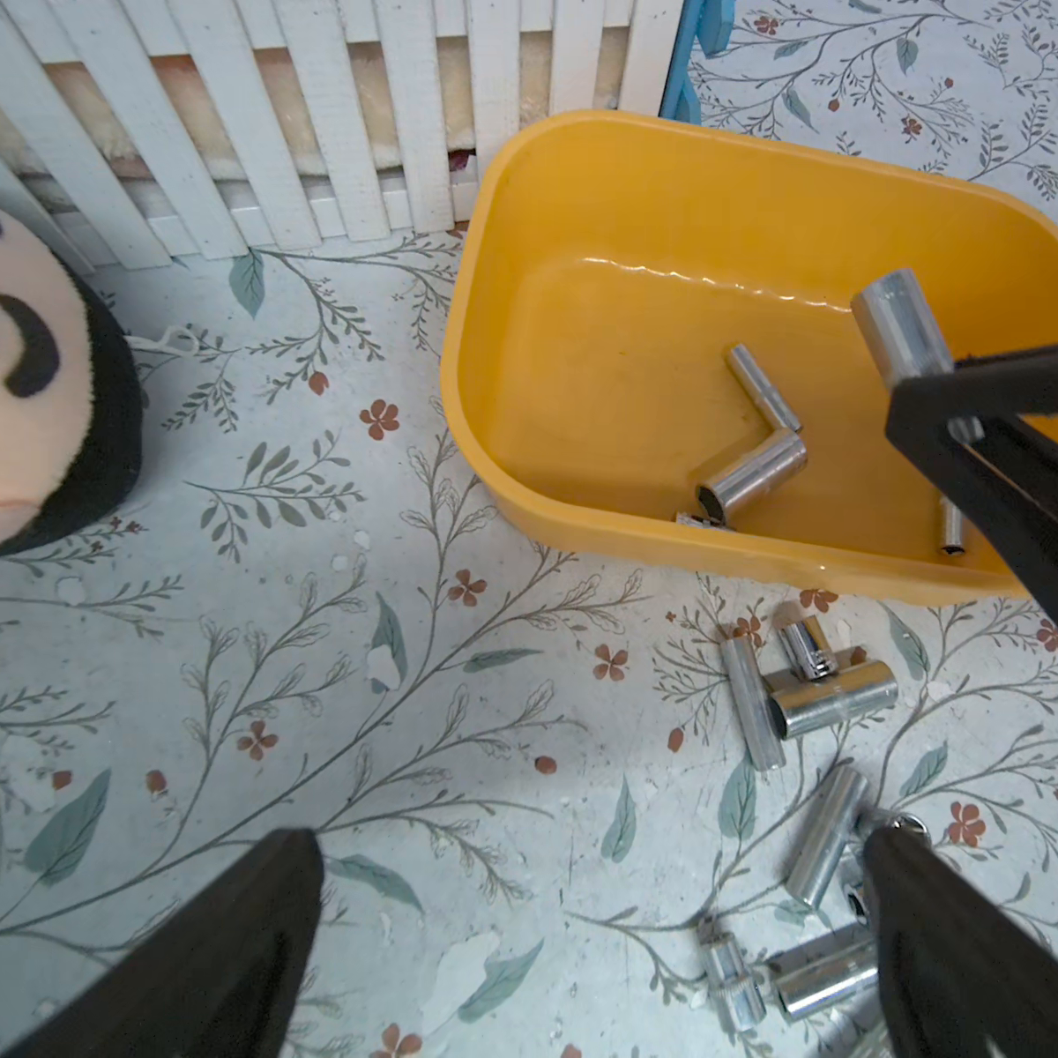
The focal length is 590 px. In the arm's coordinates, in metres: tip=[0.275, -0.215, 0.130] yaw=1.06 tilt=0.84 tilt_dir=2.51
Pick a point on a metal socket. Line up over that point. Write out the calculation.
Metal socket: at (777, 457)
Where the gripper would land: (565, 806)
Gap right in the picture ≈ 0.086 m
Gap up in the picture ≈ 0.126 m
Picture right, in the arm's axes = (cos(yaw), sin(yaw)) = (cos(1.06), sin(1.06)) = (0.489, 0.872)
Picture up, in the arm's axes = (-sin(yaw), cos(yaw)) = (-0.872, 0.489)
Move = gap right × picture right + gap up × picture up = 0.086 × (0.489, 0.872) + 0.126 × (-0.872, 0.489) = (-0.068, 0.137) m
Target = tip + move = (0.275, -0.215) + (-0.068, 0.137) = (0.207, -0.078) m
Distance to move = √((-0.068)² + 0.137²) = 0.153 m
Lined up already (within 0.02 m)? 0.153 ≥ 0.02, so no
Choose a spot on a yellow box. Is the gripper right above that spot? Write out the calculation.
Yellow box: at (659, 240)
Where the gripper would land: (565, 806)
Gap right in the picture ≈ 0.037 m
Gap up in the picture ≈ 0.224 m
Picture right, in the arm's axes = (cos(yaw), sin(yaw)) = (cos(1.06), sin(1.06)) = (0.489, 0.872)
Picture up, in the arm's axes = (-sin(yaw), cos(yaw)) = (-0.872, 0.489)
Move = gap right × picture right + gap up × picture up = 0.037 × (0.489, 0.872) + 0.224 × (-0.872, 0.489) = (-0.177, 0.142) m
Target = tip + move = (0.275, -0.215) + (-0.177, 0.142) = (0.098, -0.073) m
Distance to move = √((-0.177)² + 0.142²) = 0.227 m
Lined up (within 0.02 m)? 0.227 ≥ 0.02, so no
